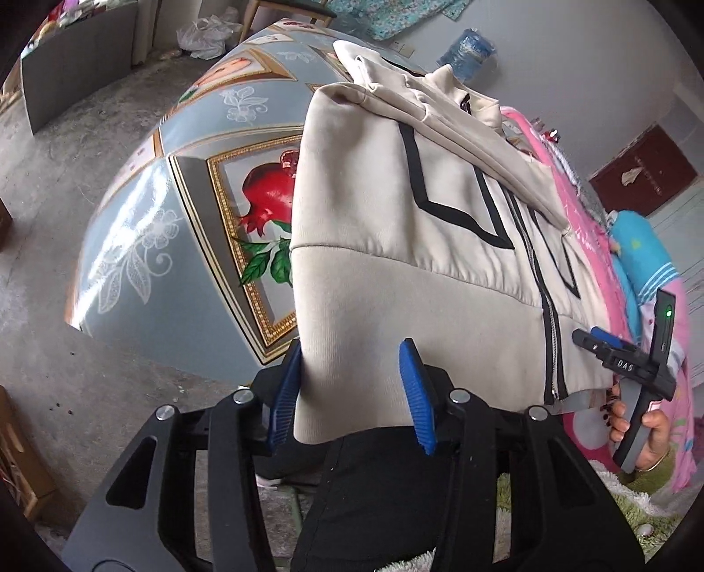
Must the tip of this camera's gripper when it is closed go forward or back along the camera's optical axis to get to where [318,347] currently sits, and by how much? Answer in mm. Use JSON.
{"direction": "back", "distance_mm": 23}

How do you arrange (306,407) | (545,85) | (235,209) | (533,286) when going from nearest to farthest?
(306,407) < (235,209) < (533,286) < (545,85)

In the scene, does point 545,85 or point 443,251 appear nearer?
point 443,251

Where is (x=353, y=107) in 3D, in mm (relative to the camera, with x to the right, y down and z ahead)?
(-1, -154, 205)

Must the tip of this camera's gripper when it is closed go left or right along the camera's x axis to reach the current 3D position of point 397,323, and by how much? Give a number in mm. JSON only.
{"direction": "right", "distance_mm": 22}

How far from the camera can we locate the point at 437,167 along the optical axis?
22.8 cm

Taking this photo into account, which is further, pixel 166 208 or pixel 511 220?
pixel 511 220

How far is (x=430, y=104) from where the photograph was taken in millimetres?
265

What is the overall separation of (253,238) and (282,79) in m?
0.182

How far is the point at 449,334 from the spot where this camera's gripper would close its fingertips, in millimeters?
57

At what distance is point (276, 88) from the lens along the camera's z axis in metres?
0.185

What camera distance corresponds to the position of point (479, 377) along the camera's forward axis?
14.9cm

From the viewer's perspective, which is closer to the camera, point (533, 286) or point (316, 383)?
point (316, 383)

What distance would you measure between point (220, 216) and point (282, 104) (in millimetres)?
122

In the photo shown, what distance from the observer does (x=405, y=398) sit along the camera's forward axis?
12.6 centimetres

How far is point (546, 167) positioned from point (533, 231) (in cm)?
31.7

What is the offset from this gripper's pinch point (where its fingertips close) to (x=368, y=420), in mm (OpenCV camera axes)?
(7, 30, -17)

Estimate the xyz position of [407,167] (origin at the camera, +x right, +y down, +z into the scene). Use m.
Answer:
(0.043, -0.090, 0.200)

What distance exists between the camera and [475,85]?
154.6 centimetres

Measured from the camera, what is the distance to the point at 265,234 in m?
0.127

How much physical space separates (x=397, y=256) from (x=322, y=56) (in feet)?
1.034

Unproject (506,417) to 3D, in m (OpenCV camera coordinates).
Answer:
(0.048, 0.043, 0.067)

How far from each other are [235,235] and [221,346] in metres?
0.053

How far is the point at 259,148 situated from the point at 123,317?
12.3 cm

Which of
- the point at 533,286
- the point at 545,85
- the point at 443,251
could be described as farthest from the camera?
the point at 545,85

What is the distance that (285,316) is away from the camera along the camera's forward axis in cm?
12.2

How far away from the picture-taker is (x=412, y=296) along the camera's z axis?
14.1 centimetres
